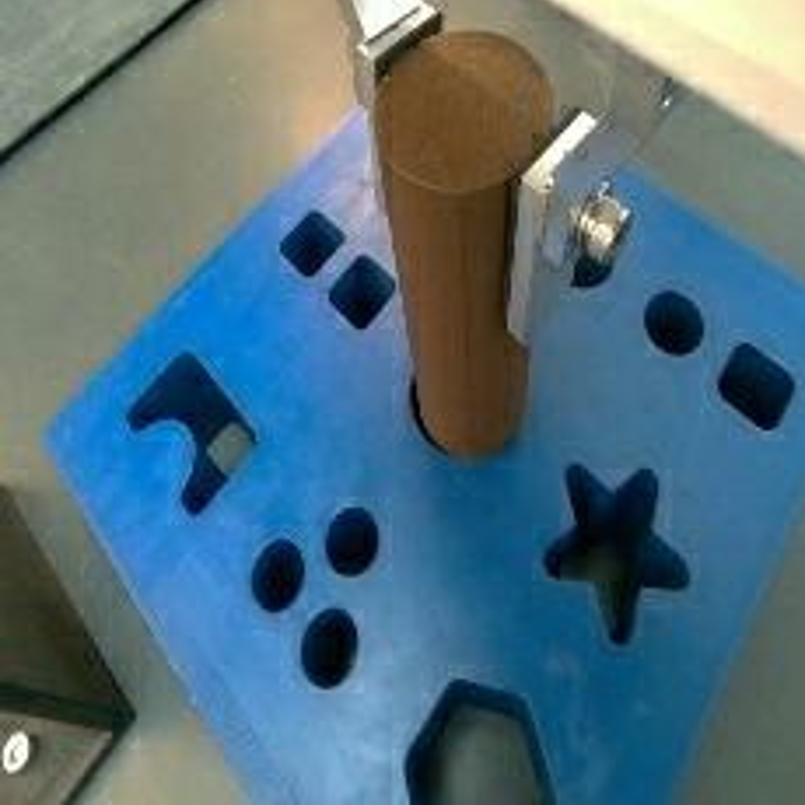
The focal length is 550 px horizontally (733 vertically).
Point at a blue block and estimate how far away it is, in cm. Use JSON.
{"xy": [323, 596], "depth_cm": 18.0}
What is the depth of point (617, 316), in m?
0.214
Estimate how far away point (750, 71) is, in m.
0.068
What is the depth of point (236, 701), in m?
0.169
